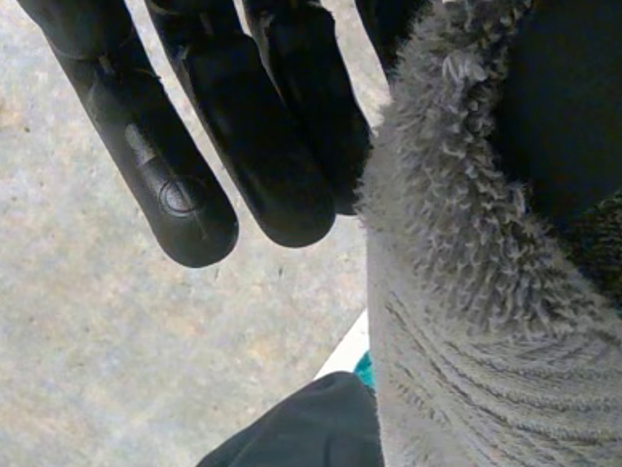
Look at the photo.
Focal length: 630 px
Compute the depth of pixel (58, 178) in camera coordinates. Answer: about 0.622 meters
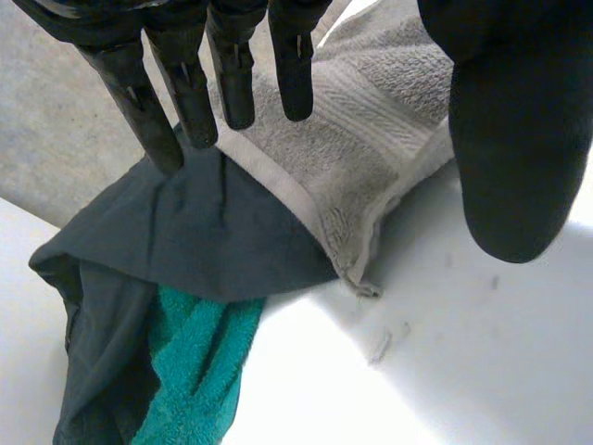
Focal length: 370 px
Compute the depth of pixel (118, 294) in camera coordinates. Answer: about 0.248 meters
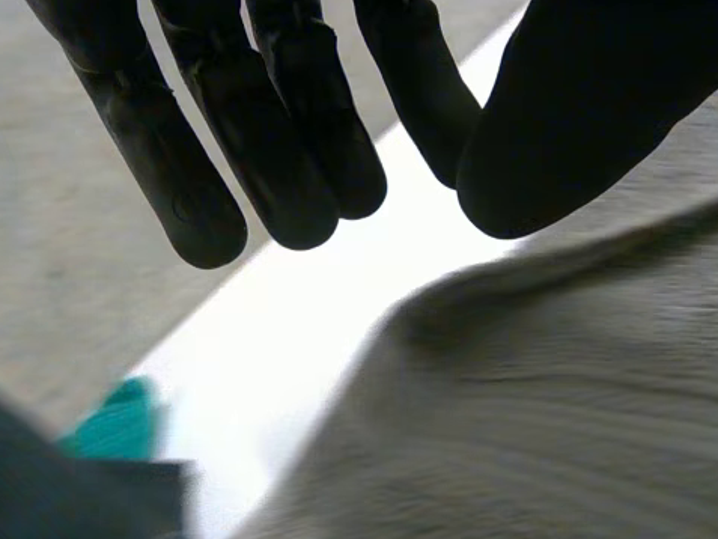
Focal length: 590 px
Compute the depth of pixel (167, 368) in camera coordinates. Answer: about 0.416 meters
